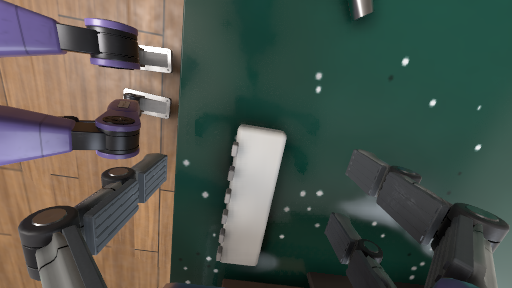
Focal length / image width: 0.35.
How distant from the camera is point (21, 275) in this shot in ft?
4.041

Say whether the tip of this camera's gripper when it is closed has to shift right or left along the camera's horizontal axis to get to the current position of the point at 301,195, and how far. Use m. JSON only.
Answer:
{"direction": "right", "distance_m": 0.049}

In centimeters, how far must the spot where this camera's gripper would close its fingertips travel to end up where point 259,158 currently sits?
3.6

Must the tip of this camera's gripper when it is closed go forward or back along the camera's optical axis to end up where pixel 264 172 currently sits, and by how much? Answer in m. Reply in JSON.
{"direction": "forward", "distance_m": 0.037}

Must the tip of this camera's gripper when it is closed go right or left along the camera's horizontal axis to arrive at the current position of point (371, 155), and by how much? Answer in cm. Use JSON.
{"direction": "right", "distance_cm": 7.5}

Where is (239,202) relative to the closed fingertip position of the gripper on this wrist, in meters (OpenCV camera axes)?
(-0.016, 0.031, 0.047)

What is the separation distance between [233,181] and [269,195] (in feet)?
0.125

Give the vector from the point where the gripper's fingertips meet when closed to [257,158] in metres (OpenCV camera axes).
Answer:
(0.002, -0.014, 0.033)

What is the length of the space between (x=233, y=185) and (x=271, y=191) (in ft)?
0.123

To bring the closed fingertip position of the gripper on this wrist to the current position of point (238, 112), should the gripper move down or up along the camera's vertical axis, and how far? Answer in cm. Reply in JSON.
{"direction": "up", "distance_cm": 5.7}

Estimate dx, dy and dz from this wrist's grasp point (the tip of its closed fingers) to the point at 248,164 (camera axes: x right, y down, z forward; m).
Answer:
(-0.007, -0.008, 0.035)

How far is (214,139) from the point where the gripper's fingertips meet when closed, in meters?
0.067

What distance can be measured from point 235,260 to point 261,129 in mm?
151

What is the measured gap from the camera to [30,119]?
381 millimetres

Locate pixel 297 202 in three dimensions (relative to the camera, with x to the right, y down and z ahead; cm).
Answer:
(4.5, 6.4, 21.2)

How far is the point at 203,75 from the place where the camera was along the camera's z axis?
16.9cm

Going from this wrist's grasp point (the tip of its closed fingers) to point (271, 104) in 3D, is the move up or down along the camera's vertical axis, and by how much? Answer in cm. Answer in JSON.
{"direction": "up", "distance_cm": 6.4}

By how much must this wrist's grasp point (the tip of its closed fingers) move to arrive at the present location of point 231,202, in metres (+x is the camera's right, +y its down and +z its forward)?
(-0.024, 0.030, 0.047)

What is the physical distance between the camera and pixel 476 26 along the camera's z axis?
0.527ft

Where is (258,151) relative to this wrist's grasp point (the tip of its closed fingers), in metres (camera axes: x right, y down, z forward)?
(0.003, -0.021, 0.031)
